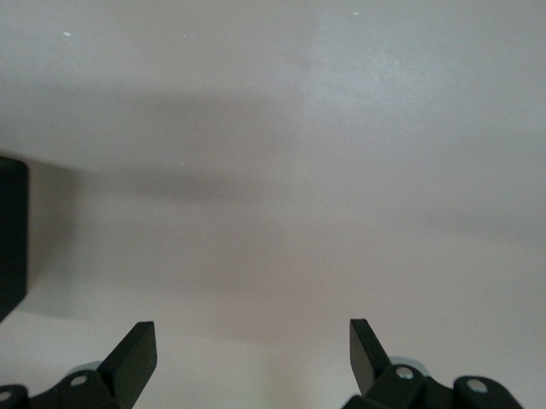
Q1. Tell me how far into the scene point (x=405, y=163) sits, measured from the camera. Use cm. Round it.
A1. I'd estimate 44 centimetres.

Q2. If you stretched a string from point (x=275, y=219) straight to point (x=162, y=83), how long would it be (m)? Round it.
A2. Roughly 0.23 metres.

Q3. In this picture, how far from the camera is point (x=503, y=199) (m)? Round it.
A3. Estimated at 0.45 metres.

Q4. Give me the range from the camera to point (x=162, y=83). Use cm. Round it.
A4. Roughly 41 centimetres.

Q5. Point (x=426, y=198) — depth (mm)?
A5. It's 454 millimetres away.

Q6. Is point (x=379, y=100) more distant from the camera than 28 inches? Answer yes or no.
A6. No

